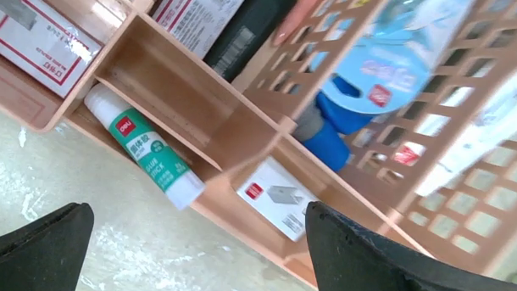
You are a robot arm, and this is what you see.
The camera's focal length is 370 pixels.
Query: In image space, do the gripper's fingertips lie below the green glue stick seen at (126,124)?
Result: Yes.
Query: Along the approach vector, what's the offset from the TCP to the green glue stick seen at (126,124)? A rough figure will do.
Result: That'd be 6 cm.
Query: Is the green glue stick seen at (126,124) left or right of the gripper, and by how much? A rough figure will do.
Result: Close to 4 cm left.
